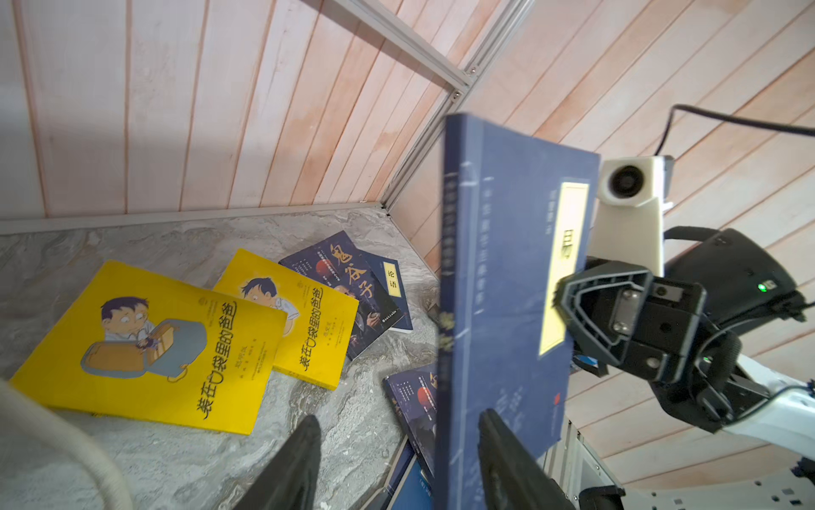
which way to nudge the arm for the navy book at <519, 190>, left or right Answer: right
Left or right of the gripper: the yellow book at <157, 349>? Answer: left
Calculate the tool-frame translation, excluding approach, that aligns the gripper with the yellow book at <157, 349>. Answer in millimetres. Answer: left by 267 and down by 135
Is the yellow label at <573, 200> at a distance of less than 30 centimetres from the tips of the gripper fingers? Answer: Yes.
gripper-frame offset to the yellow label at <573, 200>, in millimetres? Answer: right by 90, up by 47 and forward by 83
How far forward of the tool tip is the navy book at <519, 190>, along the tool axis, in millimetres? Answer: 54
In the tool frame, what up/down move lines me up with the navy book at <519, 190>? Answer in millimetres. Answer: up by 59
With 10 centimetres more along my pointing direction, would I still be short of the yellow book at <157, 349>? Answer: Yes.
